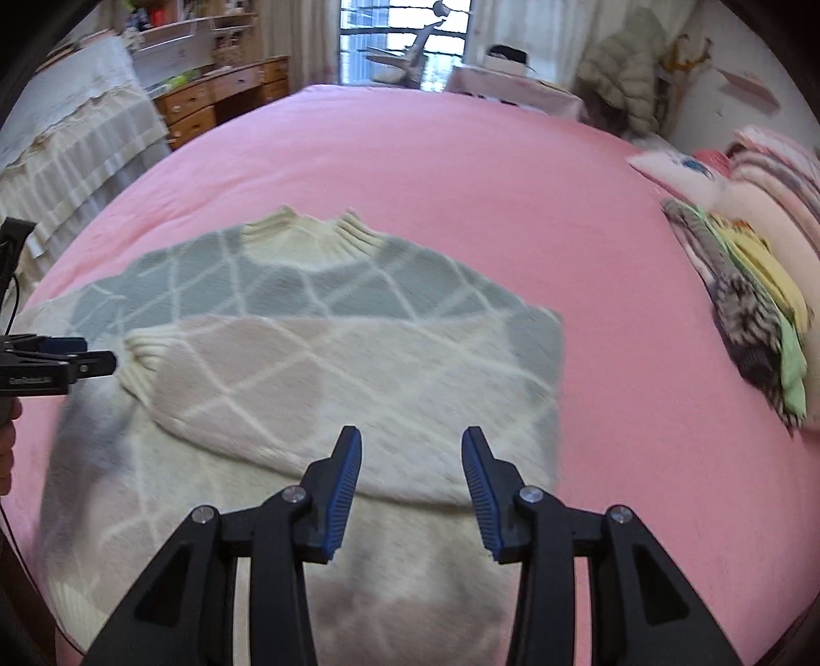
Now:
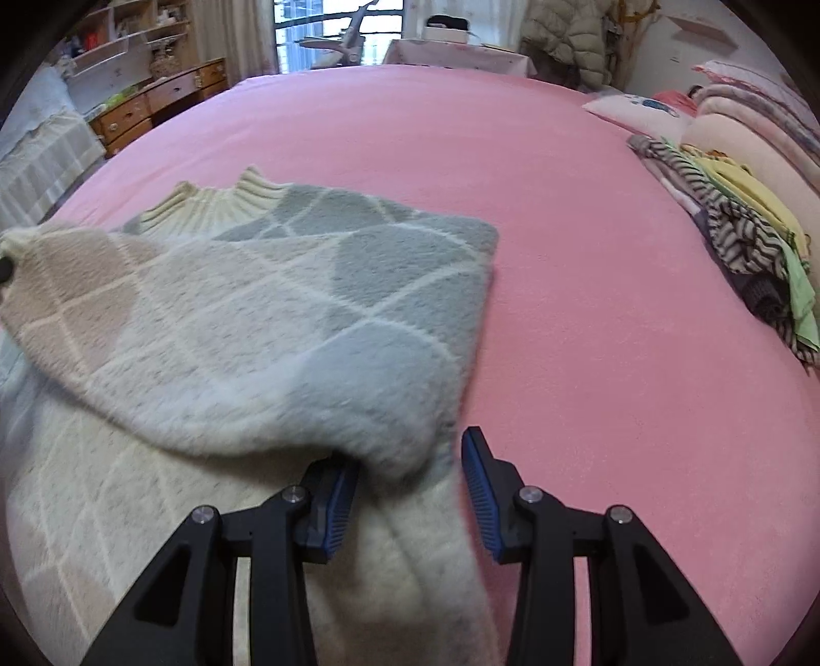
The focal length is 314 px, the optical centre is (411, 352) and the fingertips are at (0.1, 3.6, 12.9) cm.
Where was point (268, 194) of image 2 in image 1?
[367, 239]
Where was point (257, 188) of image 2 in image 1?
[358, 231]
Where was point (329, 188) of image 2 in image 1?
[419, 246]
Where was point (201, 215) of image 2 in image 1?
[308, 245]
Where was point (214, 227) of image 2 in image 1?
[323, 260]
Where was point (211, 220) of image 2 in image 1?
[319, 252]
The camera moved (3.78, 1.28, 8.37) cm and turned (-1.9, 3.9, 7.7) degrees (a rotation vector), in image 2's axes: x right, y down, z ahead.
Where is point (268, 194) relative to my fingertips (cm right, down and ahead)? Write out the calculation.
Match in image 1: (367, 239)
Lens distortion: too large to triangulate
Depth by eye ≈ 21.6 cm
Right of the camera ≈ -11.8 cm
Down from the camera ≈ -13.1 cm
From the fingertips = (right, down, depth) - fingertips = (-11.8, -13.1, 21.6) - (0.1, 3.6, 12.9) = (-11.9, -16.7, 8.7) cm
Between the fingers? no
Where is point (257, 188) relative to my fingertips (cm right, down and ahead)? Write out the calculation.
Match in image 1: (358, 231)
Lens distortion: too large to triangulate
Depth by eye ≈ 21.8 cm
Right of the camera ≈ -13.1 cm
Down from the camera ≈ -14.1 cm
From the fingertips = (right, down, depth) - fingertips = (-13.1, -14.1, 21.8) - (0.1, 3.6, 12.9) = (-13.2, -17.7, 8.9) cm
Between the fingers? no
